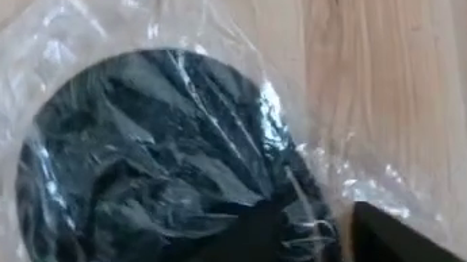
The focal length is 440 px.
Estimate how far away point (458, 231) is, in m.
0.112
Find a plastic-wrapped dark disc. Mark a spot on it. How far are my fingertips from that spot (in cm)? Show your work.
Where the fingertips would meet: at (314, 218), depth ≈ 10.9 cm
Plastic-wrapped dark disc: at (157, 153), depth ≈ 11.1 cm
Ahead = object depth − fingertip depth = 11.1 − 10.9 = 0.2 cm
Right of the fingertips ≈ -3.9 cm
Down from the fingertips ≈ -1.6 cm
Total distance = √(ahead² + right² + down²) = √(0.2² + (-3.9)² + (-1.6)²) = 4.2 cm
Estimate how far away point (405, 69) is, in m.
0.122
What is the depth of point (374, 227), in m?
0.087
